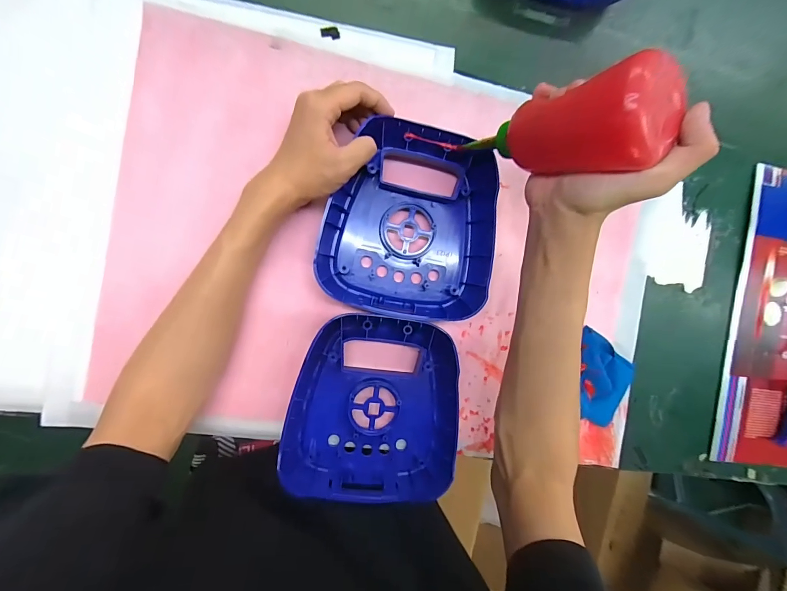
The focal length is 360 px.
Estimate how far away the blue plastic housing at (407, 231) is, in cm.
34.9
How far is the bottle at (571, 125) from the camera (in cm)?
25.0
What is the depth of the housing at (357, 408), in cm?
35.2
